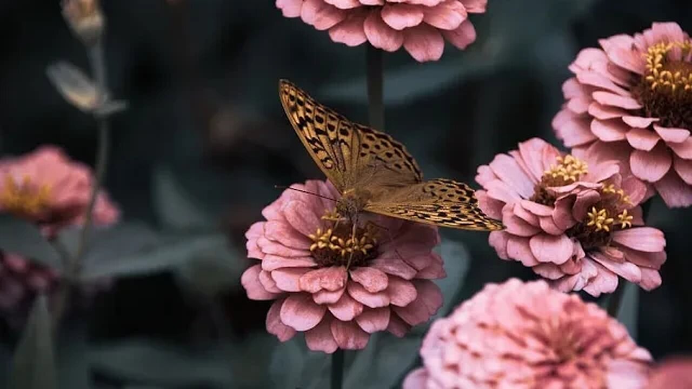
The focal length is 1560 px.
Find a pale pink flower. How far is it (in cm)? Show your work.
Position in the image: (339, 275)
Opposite edges: (247, 250), (441, 295)
Apparent span = √((441 − 247)² + (295 − 250)²) = 199 px
Actual span ≈ 5.7 cm
Depth = focal length × actual span ÷ apparent span = 1560 × 5.7 ÷ 199 = 44.7 cm
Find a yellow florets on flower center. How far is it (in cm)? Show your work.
Position in the image: (343, 243)
Opposite edges: (308, 236), (376, 248)
Apparent span = √((376 − 308)² + (248 − 236)²) = 69 px
Actual span ≈ 2.0 cm
Depth = focal length × actual span ÷ apparent span = 1560 × 2.0 ÷ 69 = 45.2 cm
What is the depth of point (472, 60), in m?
0.662
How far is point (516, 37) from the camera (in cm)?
66.0
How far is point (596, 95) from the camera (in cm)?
46.8
